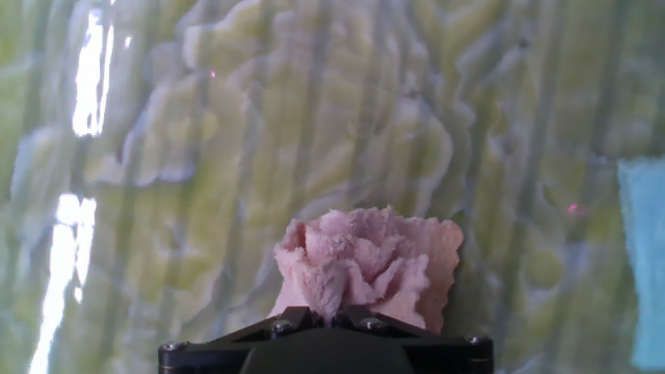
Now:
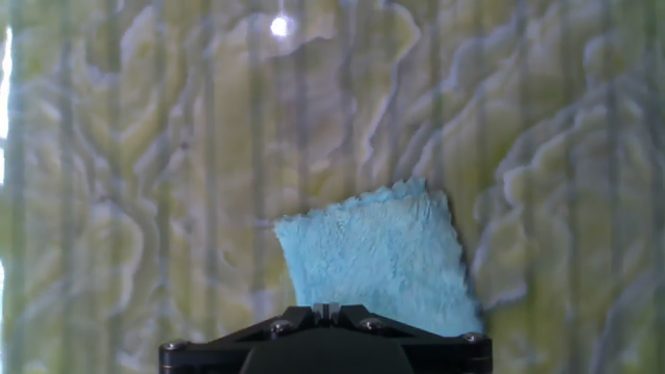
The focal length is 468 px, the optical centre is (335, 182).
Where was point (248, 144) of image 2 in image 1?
[604, 57]
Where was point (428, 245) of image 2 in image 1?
out of view
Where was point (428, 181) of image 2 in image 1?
out of view
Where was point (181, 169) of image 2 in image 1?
[513, 74]
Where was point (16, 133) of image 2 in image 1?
out of view
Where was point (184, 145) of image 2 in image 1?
[523, 43]
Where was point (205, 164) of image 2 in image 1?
[543, 73]
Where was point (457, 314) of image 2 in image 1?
out of view
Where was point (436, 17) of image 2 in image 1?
out of view
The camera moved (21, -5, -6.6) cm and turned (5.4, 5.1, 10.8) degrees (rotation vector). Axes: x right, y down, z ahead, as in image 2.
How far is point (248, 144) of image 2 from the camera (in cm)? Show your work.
In image 1: (604, 57)
Lens distortion: small
Corrected for the turn = (604, 57) rotated by (-5.4, -5.1, -10.8) degrees = (524, 66)
Shift in x = 524 − 248 = 276 px
Pixels from centre = 524 − 335 = 189 px
Depth = (focal length × move right − pixels from centre × move ahead) / shift = (468 × 21 − 189 × (-6.6)) / 276 = (9828 − (-1247.4)) / 276 = 11075.4 / 276 = 40.1 cm
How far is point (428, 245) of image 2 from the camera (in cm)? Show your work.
In image 1: out of view, so can't triangulate
Depth ≈ 39.5 cm
